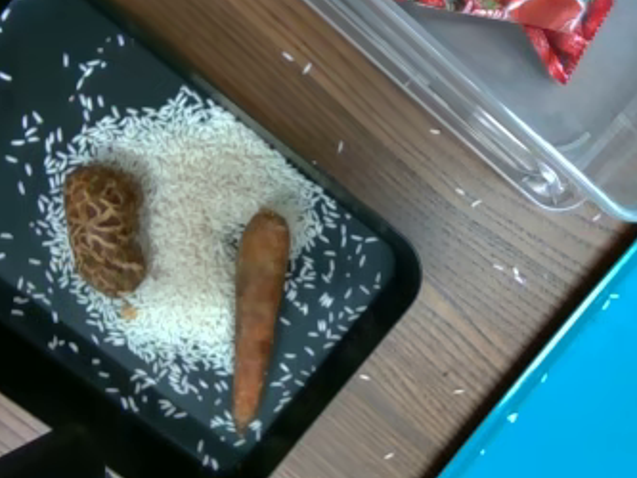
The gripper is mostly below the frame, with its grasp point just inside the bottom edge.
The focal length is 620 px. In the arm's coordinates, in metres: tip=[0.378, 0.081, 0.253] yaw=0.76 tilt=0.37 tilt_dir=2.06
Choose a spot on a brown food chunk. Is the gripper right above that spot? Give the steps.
Brown food chunk: pixel (100, 190)
Going straight down, the gripper lands at: (348, 256)
Offset right in the picture ≈ -0.124 m
Offset up in the picture ≈ 0.036 m
Picture right, in the arm's axes = (cos(yaw), sin(yaw)) = (cos(0.76), sin(0.76)) = (0.725, 0.689)
Picture up, in the arm's axes = (-sin(yaw), cos(yaw)) = (-0.689, 0.725)
Move = offset right × picture right + offset up × picture up = -0.124 × (0.725, 0.689) + 0.036 × (-0.689, 0.725) = (-0.115, -0.059) m
New position = tip + move = (0.378, 0.081) + (-0.115, -0.059) = (0.263, 0.022) m
Distance to move = √((-0.115)² + (-0.059)²) = 0.129 m
Lined up (within 0.02 m)? 0.129 ≥ 0.02, so no
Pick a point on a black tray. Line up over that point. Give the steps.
Black tray: pixel (6, 12)
Going straight down, the gripper lands at: (348, 256)
Offset right in the picture ≈ -0.175 m
Offset up in the picture ≈ 0.128 m
Picture right, in the arm's axes = (cos(yaw), sin(yaw)) = (cos(0.76), sin(0.76)) = (0.725, 0.689)
Picture up, in the arm's axes = (-sin(yaw), cos(yaw)) = (-0.689, 0.725)
Move = offset right × picture right + offset up × picture up = -0.175 × (0.725, 0.689) + 0.128 × (-0.689, 0.725) = (-0.215, -0.028) m
New position = tip + move = (0.378, 0.081) + (-0.215, -0.028) = (0.163, 0.053) m
Distance to move = √((-0.215)² + (-0.028)²) = 0.217 m
Lined up before moving (within 0.02 m)? 0.217 ≥ 0.02, so no
